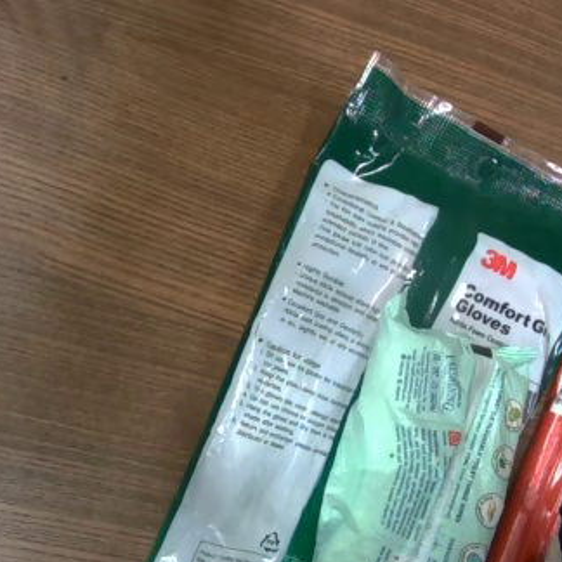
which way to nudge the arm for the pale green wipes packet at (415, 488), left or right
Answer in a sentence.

To reach the pale green wipes packet at (415, 488), the hand has to go right.

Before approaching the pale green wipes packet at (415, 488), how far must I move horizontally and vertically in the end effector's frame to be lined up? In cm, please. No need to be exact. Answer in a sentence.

In the tool frame, pointing the fingers straight at the pale green wipes packet at (415, 488) calls for a shift of 5 centimeters to the right and 7 centimeters down.

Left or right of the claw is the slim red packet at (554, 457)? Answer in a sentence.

From the hand's current position, the slim red packet at (554, 457) is to the right.

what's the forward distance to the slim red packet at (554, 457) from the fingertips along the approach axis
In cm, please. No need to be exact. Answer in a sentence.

To be level with the slim red packet at (554, 457), the gripper must still advance 12 centimeters.

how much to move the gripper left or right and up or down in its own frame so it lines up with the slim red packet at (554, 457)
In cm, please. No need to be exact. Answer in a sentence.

Aligning the claw with the slim red packet at (554, 457) in the gripper's own frame takes 12 centimeters to the right and 9 centimeters down.

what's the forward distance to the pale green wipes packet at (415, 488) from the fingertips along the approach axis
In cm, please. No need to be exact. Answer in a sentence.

For the fingertips to be even with the pale green wipes packet at (415, 488), the arm must advance 8 centimeters.

